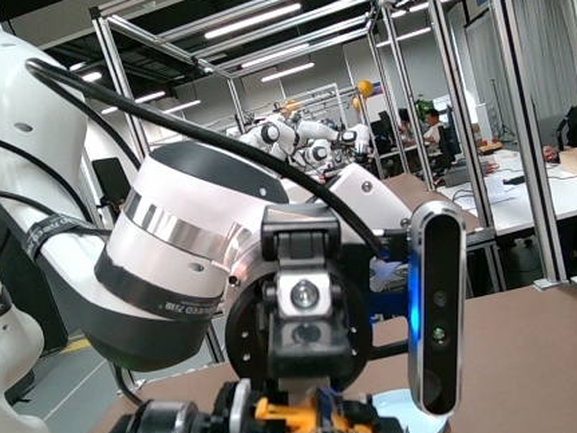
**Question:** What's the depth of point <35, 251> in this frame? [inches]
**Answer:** ~15.0 in.

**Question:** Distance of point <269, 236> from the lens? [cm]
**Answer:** ~20.0 cm.

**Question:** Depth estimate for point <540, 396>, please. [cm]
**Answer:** ~82.6 cm.

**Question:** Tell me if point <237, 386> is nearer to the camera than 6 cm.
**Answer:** No.

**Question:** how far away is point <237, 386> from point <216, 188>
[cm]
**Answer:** ~17.7 cm.

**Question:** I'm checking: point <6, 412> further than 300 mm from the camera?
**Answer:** Yes.

